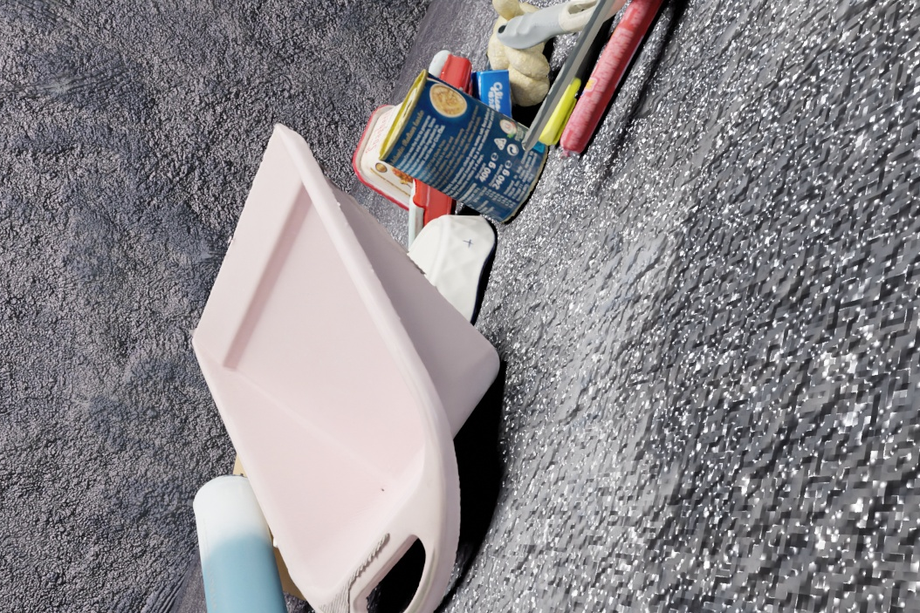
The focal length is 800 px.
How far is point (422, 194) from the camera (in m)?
0.71
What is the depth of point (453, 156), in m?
0.58
